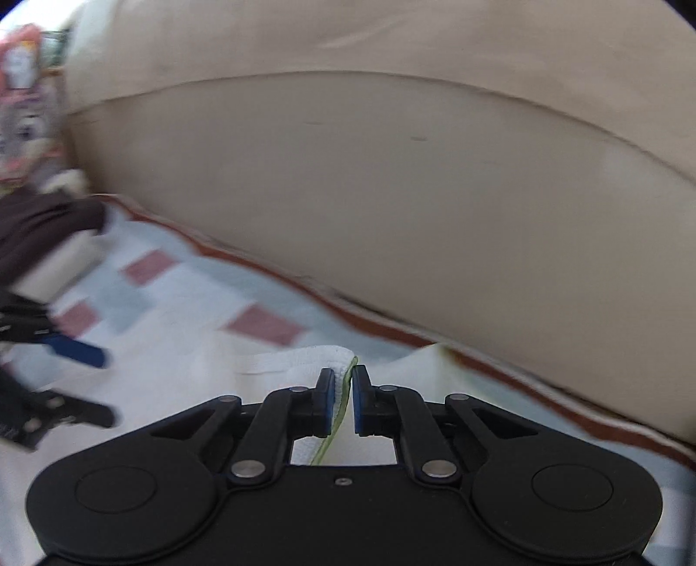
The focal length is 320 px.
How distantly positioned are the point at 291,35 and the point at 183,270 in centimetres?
29.2

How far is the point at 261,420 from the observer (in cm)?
7.5

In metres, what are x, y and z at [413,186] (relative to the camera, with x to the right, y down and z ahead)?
(0.055, -0.086, 0.235)

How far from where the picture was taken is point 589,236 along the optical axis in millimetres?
173

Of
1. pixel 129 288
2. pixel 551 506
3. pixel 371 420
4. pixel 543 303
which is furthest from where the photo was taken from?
pixel 129 288

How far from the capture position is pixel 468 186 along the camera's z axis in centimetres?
20.9

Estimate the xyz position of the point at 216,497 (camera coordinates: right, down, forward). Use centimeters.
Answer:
(-2.2, 3.5, 4.5)

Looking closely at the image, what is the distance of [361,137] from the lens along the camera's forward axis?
235 mm

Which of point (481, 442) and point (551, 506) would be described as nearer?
point (551, 506)

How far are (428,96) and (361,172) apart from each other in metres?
0.087

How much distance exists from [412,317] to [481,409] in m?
0.224

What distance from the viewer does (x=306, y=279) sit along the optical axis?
35.6cm

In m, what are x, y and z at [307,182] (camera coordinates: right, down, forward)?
(-0.034, -0.108, 0.289)

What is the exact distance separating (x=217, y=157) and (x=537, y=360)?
40.6cm

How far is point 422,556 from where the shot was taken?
0.034 meters

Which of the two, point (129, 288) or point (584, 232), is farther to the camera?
point (129, 288)

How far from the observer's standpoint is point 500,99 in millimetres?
162

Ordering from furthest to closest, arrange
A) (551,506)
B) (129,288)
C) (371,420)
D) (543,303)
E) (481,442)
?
(129,288)
(543,303)
(371,420)
(481,442)
(551,506)

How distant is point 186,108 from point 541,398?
518mm

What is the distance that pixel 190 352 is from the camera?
0.898 ft

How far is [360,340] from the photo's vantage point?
29.7 centimetres

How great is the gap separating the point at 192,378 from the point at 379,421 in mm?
213

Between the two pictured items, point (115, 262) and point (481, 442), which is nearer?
point (481, 442)
